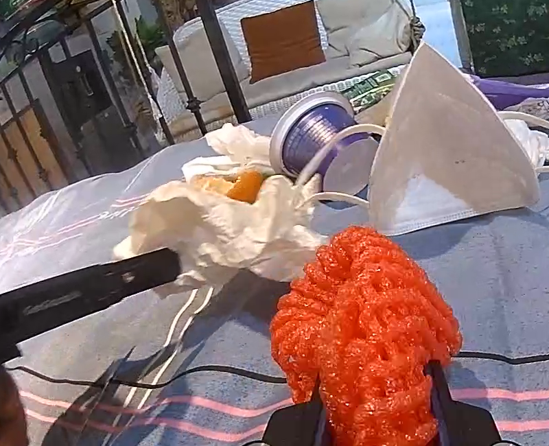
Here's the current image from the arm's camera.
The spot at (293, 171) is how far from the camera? 34.6 centimetres
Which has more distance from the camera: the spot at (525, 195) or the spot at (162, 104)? the spot at (162, 104)
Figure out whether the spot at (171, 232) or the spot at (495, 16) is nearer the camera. the spot at (171, 232)
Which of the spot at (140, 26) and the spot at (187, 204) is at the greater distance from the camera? the spot at (140, 26)
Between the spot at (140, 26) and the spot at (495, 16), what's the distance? 208.3 centimetres
